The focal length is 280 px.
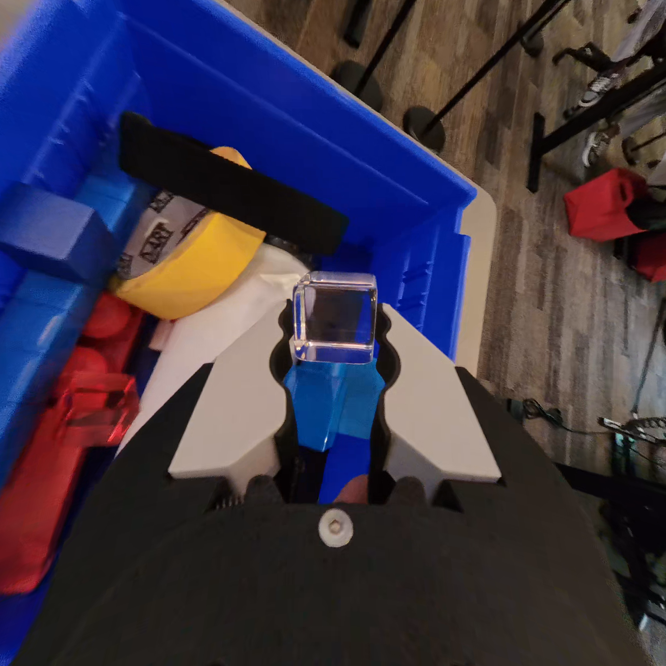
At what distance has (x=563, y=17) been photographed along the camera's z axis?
2126mm

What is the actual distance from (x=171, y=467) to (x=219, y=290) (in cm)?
9.1

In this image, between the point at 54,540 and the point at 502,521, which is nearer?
the point at 502,521

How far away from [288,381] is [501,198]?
1.89m

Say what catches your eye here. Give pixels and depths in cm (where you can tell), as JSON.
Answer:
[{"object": "blue bin", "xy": [252, 104], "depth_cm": 15.9}, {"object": "clear cube", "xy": [334, 322]}, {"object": "yellow tape roll", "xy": [201, 265], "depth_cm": 12.6}]

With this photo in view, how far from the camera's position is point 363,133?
0.16 meters

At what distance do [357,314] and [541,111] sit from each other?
262.2cm

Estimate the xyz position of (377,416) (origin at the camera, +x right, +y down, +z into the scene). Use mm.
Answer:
(12, 23, 77)

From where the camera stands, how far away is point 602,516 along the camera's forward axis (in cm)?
167.4

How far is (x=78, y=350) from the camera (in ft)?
0.46

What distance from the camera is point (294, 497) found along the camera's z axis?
210 millimetres

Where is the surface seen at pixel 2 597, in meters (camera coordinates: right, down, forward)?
(-0.156, 0.125, 0.135)

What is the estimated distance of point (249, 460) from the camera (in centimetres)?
6.5

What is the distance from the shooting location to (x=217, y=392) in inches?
3.21

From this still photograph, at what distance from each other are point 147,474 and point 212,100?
19.1cm

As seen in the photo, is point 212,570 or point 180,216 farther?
point 180,216

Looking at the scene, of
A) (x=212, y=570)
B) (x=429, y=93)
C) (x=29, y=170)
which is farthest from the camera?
(x=429, y=93)

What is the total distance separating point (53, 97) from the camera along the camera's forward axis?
110 mm
